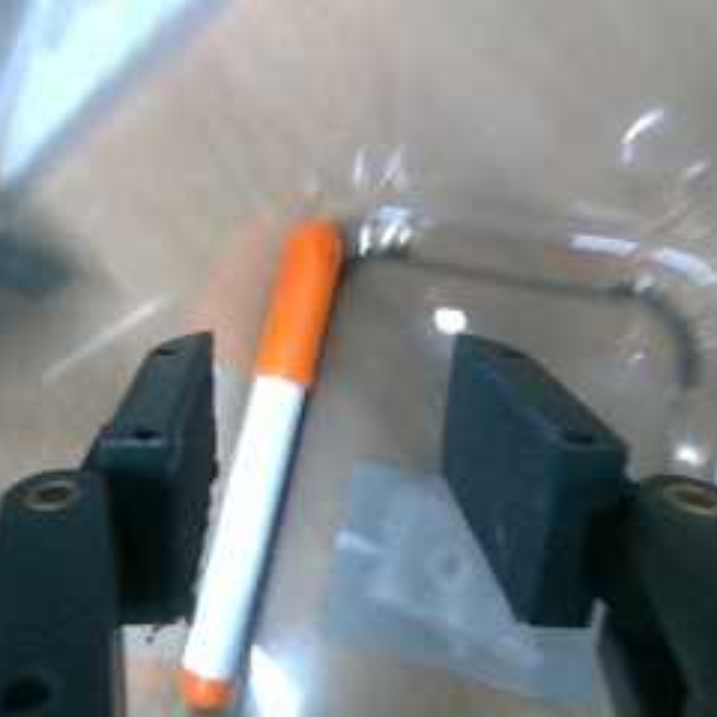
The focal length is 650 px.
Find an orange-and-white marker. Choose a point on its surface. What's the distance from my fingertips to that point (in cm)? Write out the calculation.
Where the fingertips would meet: pixel (319, 395), depth ≈ 11.2 cm
Orange-and-white marker: pixel (264, 461), depth ≈ 17.6 cm
Ahead = object depth − fingertip depth = 17.6 − 11.2 = 6.4 cm
Right of the fingertips ≈ -1.0 cm
Down from the fingertips ≈ 2.2 cm
Total distance = √(ahead² + right² + down²) = √(6.4² + (-1.0)² + 2.2²) = 6.8 cm
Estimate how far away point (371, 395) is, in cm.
19.0
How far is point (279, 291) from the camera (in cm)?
18.3
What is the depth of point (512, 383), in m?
0.087
